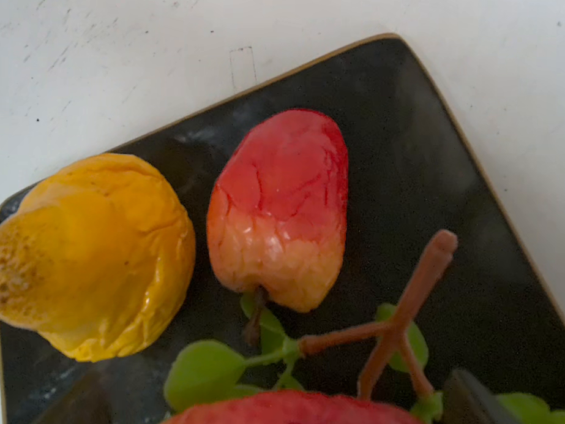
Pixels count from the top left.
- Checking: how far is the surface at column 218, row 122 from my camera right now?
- The surface at column 218, row 122 sits about 17.8 centimeters away.
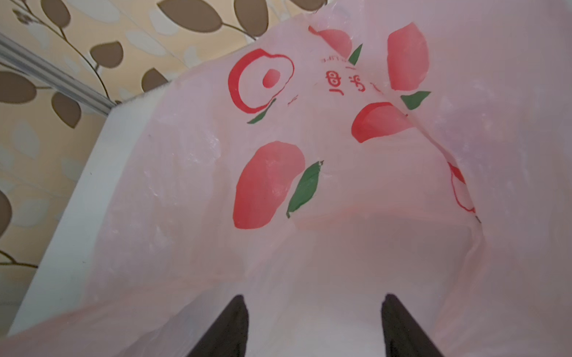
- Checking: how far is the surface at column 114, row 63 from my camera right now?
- The surface at column 114, row 63 sits about 63.6 centimeters away.
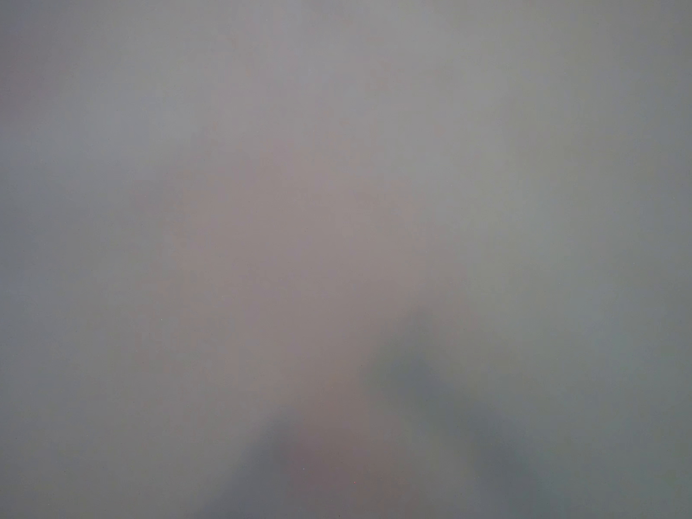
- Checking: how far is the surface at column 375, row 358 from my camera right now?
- The surface at column 375, row 358 sits about 12.0 centimeters away.
